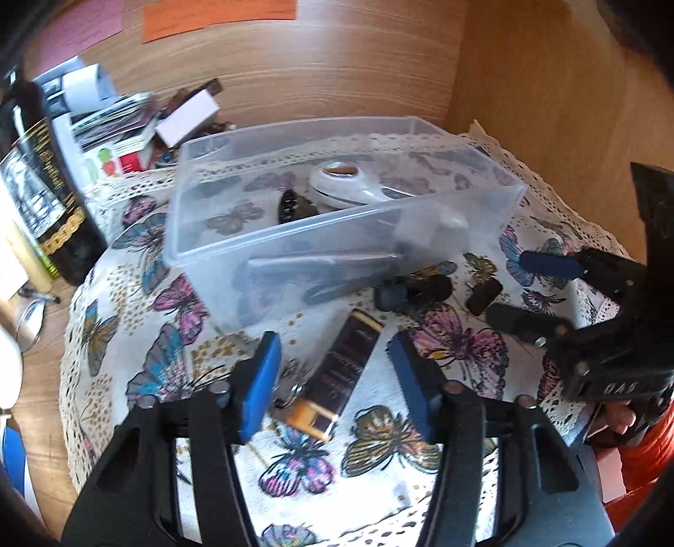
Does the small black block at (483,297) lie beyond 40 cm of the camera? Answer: No
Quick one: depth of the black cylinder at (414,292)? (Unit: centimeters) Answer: Somewhere near 15.4 cm.
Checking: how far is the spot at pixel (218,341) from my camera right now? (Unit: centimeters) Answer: 14.3 cm or so.
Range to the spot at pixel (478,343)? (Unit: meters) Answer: Its depth is about 0.153 m.
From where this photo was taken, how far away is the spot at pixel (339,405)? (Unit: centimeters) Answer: Its depth is about 11.5 cm.
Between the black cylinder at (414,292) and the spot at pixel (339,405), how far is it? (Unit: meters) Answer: I'd say 0.081 m.
